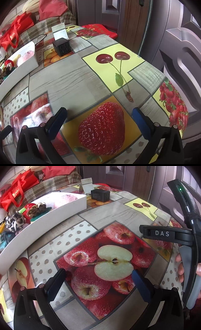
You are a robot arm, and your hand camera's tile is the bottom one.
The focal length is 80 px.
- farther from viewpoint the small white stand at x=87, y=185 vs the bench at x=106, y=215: the small white stand
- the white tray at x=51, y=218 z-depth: 0.14 meters
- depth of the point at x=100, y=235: 0.15 meters
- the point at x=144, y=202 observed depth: 0.26 meters
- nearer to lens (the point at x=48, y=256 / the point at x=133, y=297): the point at x=133, y=297
